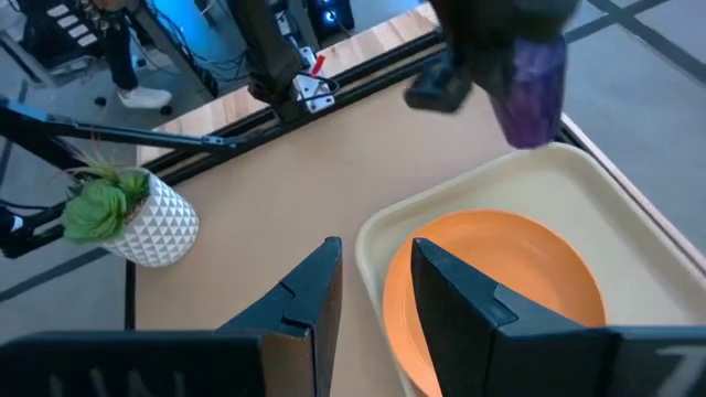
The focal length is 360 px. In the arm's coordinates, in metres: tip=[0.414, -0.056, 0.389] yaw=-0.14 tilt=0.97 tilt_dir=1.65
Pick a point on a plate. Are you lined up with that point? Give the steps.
Plate: at (499, 240)
Going straight down, the gripper lands at: (456, 383)
Offset right in the picture ≈ 0.081 m
Offset up in the picture ≈ 0.167 m
Picture right, in the arm's axes = (cos(yaw), sin(yaw)) = (cos(-0.14), sin(-0.14)) = (0.990, -0.140)
Picture up, in the arm's axes = (-sin(yaw), cos(yaw)) = (0.140, 0.990)
Move = offset right × picture right + offset up × picture up = 0.081 × (0.990, -0.140) + 0.167 × (0.140, 0.990) = (0.104, 0.154) m
Goal = tip + move = (0.414, -0.056) + (0.104, 0.154) = (0.518, 0.098) m
Distance to move = √(0.104² + 0.154²) = 0.186 m
Lined up (within 0.02 m)? 0.186 ≥ 0.02, so no
